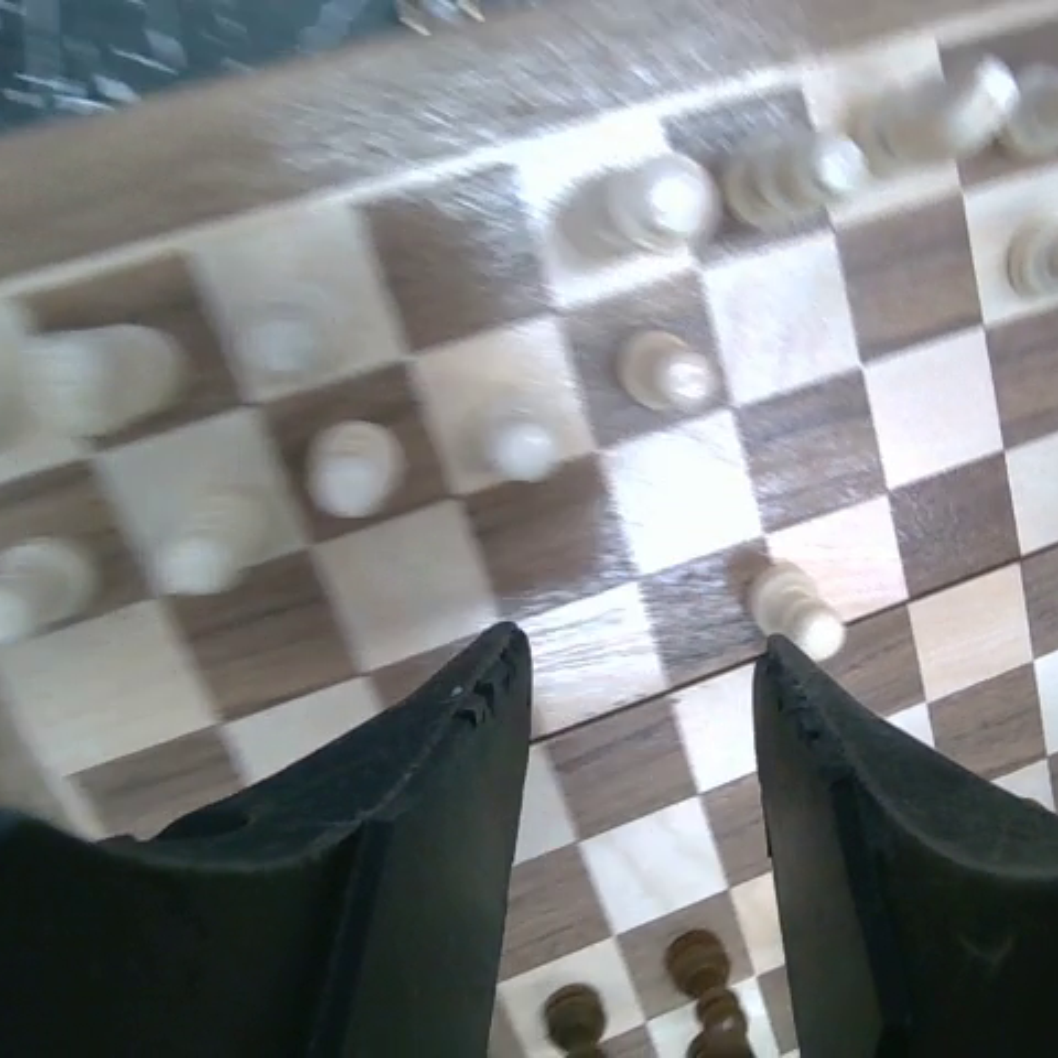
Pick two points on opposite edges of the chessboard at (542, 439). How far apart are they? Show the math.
Real size ≈ 18.6 cm
Edges: (461, 150), (680, 931)
Size in pixels = √((680 - 461)² + (931 - 150)²) = 811 px
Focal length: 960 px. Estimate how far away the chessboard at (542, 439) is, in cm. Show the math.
Distance from the camera = focal length · real size / size in pixels = 960 · 18.6 / 811 = 22.0 cm
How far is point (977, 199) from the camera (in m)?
0.20
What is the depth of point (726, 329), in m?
0.20
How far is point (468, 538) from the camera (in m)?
0.20
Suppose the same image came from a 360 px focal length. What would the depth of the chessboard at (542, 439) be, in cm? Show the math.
Distance from the camera = focal length · real size / size in pixels = 360 · 18.6 / 811 = 8.3 cm
